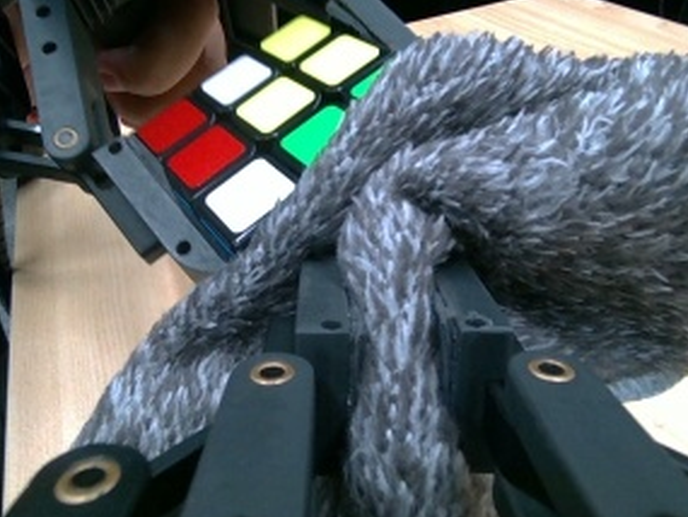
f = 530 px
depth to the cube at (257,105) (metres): 0.117
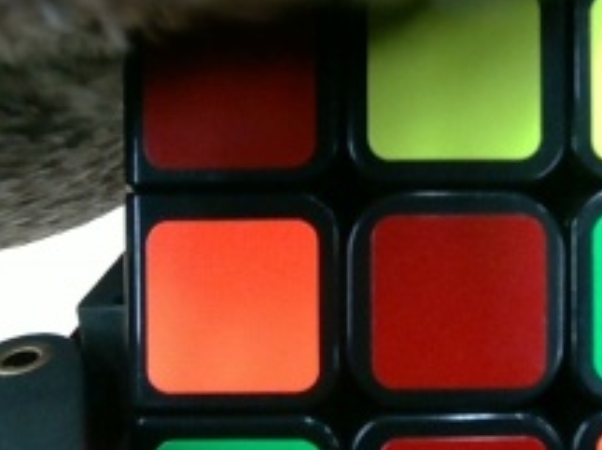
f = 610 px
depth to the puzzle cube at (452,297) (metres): 0.068
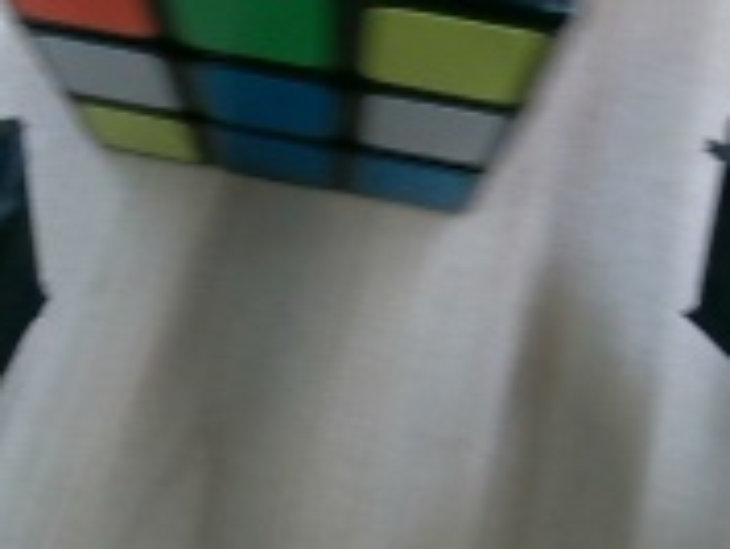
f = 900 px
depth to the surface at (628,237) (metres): 0.128
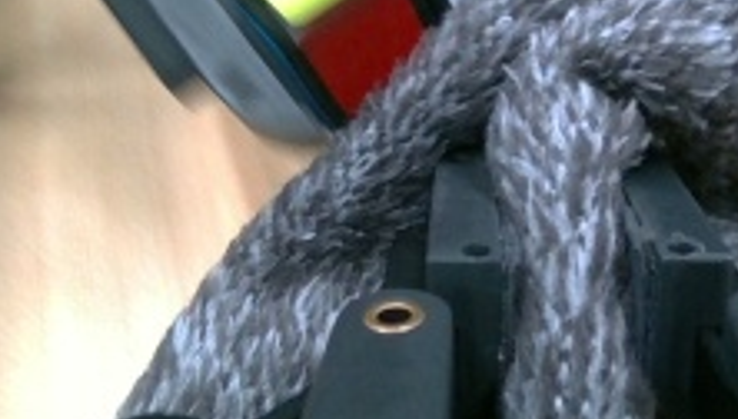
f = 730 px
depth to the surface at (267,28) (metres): 0.095
